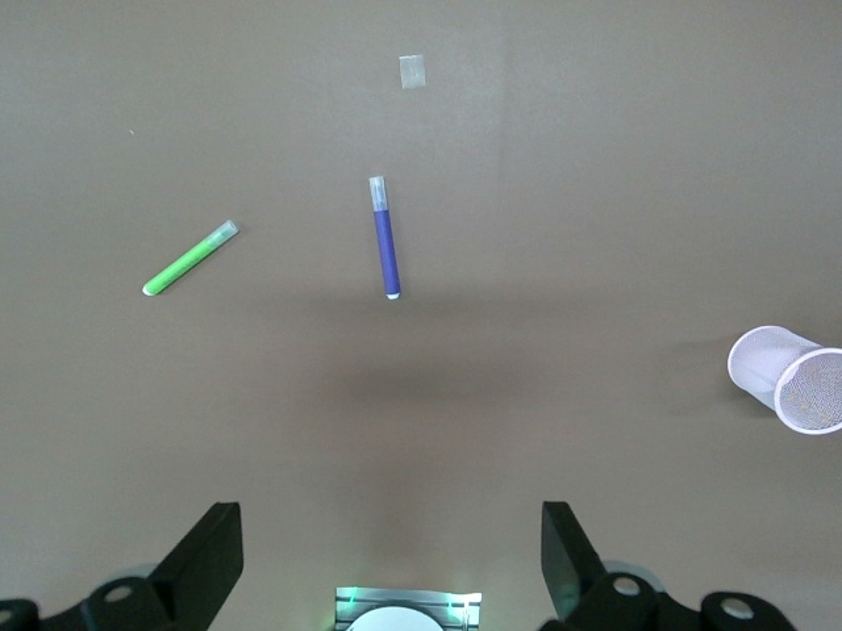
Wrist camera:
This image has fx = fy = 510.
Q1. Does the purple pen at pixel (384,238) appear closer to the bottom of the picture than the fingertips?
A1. No.

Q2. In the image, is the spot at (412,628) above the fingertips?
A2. No.

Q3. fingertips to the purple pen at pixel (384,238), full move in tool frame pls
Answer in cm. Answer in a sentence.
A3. Using the gripper's own axes, the move from the fingertips to the purple pen at pixel (384,238) is 3.3 centimeters to the left, 11.6 centimeters up and 38.7 centimeters forward.

